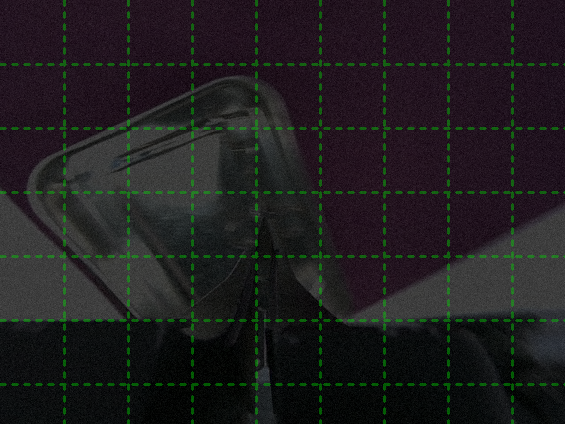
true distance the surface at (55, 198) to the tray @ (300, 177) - 17.7 centimetres
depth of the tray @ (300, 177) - 29.0 centimetres
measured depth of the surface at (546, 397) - 36.6 centimetres
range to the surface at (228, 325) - 7.1 centimetres
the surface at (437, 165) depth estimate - 32.5 centimetres
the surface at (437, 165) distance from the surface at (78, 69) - 29.8 centimetres
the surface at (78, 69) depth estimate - 21.3 centimetres
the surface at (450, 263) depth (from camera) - 39.4 centimetres
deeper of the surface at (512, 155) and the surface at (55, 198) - the surface at (512, 155)
